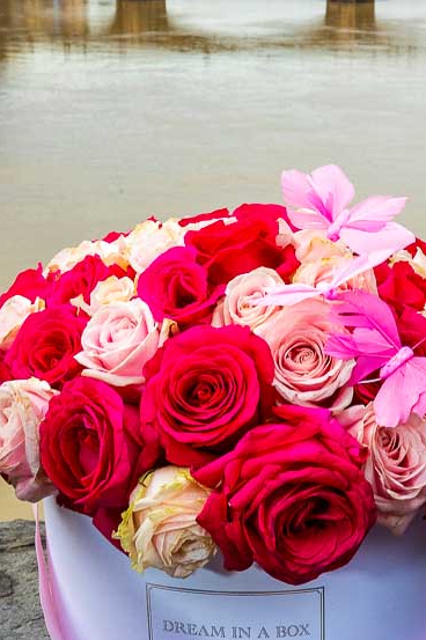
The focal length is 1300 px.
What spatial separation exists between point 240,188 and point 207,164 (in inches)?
42.0

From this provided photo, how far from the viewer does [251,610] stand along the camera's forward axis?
747 millimetres

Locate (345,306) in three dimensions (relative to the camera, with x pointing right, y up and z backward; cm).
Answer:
(8, 1, -79)

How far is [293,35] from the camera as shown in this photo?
1041 inches

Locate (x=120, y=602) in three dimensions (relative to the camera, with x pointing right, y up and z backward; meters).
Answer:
(-0.06, -0.17, -0.79)

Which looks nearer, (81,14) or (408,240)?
(408,240)

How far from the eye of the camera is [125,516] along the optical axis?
74cm

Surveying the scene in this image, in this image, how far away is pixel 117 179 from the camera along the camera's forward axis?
10245mm

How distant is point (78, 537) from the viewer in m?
0.81

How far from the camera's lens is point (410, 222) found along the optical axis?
27.7 feet

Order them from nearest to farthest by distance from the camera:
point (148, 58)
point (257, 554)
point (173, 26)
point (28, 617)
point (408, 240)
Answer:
1. point (257, 554)
2. point (408, 240)
3. point (28, 617)
4. point (148, 58)
5. point (173, 26)

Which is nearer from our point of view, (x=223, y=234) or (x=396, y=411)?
(x=396, y=411)

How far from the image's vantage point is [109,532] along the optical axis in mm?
768

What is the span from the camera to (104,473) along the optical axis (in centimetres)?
75

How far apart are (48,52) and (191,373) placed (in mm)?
21251

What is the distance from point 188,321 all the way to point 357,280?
110 millimetres

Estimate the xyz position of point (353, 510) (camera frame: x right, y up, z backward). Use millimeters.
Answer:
(77, -105, -705)

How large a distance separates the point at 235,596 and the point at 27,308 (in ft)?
0.92

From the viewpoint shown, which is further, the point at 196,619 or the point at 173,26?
the point at 173,26

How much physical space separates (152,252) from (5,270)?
22.2 feet

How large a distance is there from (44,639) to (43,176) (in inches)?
379

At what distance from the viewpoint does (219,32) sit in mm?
27044

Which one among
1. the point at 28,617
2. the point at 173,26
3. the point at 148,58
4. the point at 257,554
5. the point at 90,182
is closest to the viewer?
the point at 257,554
